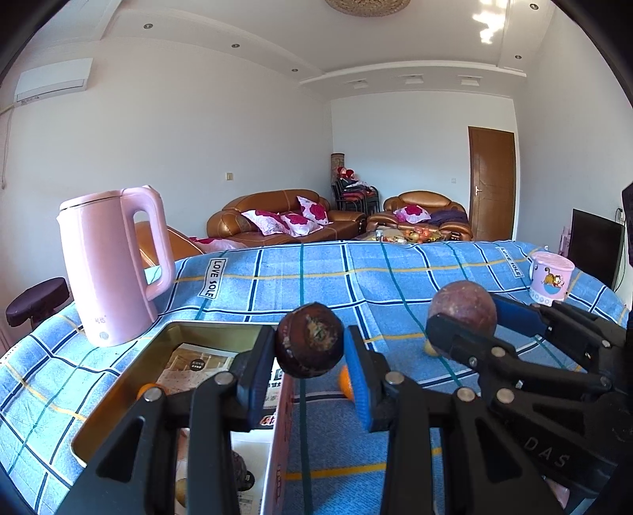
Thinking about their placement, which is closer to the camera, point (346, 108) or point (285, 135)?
point (285, 135)

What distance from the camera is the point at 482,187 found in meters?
3.21

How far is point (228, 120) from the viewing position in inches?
93.07

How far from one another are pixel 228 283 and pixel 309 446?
0.978 ft

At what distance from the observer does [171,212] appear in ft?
6.79

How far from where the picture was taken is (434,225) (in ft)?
9.91

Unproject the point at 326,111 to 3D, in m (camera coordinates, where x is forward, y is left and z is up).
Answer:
(3.964, -0.329, 3.099)

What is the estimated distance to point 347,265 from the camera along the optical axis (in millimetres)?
419

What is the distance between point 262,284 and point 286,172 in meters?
3.31

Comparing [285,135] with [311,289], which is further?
[285,135]

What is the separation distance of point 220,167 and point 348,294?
2634 millimetres

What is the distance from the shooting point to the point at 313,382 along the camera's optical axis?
0.22 m

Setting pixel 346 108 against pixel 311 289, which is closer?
pixel 311 289

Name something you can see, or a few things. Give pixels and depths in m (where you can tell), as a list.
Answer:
- blue checked cloth (316, 277): 0.406 m
- pink cartoon cup (550, 277)
- pink kettle (114, 265): 0.254 m
- open tin box (177, 336): 0.252 m
- small yellow fruit (429, 349)

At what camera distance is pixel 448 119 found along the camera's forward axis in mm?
3094

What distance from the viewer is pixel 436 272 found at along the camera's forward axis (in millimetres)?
402

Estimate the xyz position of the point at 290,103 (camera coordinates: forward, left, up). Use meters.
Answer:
(3.154, 0.301, 2.634)

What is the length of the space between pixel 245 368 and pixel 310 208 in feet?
10.40
